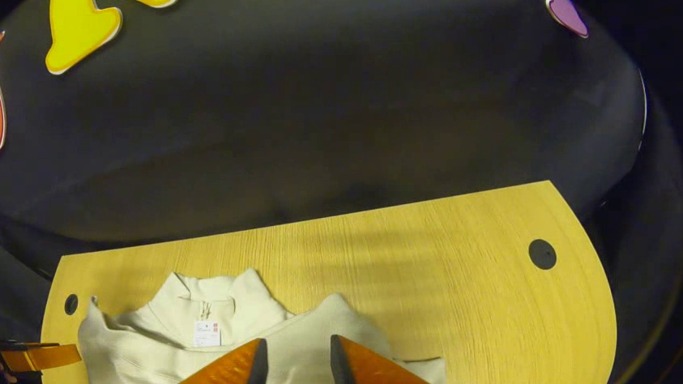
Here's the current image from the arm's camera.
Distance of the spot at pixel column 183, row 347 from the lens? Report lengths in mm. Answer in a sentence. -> I'd estimate 222 mm.
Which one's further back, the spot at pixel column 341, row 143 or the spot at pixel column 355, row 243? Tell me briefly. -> Probably the spot at pixel column 355, row 243.
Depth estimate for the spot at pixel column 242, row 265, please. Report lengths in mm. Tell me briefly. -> 330 mm or so.
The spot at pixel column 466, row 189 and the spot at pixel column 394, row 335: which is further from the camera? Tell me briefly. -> the spot at pixel column 466, row 189
